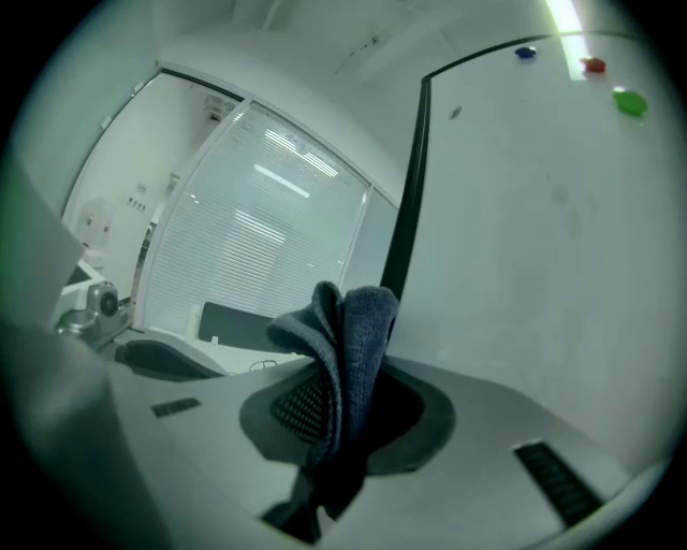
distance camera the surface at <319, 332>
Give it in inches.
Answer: Approx. 3.3 inches
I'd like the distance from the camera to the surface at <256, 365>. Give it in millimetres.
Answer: Approx. 818 millimetres
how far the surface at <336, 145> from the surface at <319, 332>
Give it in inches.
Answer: Approx. 63.7 inches
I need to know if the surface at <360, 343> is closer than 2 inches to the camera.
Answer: No
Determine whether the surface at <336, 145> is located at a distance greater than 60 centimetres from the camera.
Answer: Yes
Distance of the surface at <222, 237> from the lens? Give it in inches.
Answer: Approx. 32.6 inches
